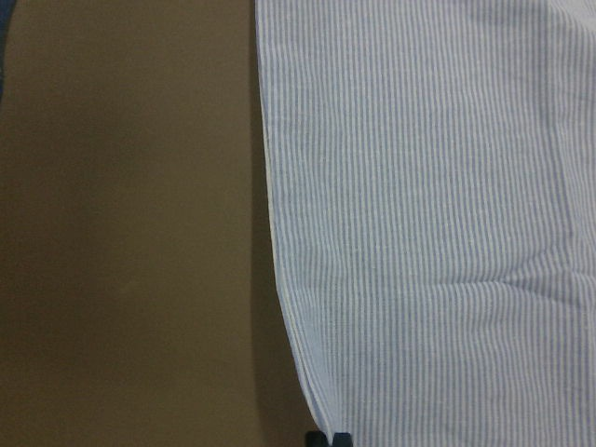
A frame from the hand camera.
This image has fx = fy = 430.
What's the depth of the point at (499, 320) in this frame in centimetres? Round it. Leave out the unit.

18

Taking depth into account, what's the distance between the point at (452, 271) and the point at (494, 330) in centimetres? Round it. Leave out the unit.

3

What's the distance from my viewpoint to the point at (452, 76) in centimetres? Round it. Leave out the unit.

20

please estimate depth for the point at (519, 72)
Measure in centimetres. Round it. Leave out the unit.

20

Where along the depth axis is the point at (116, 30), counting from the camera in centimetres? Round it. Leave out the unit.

19

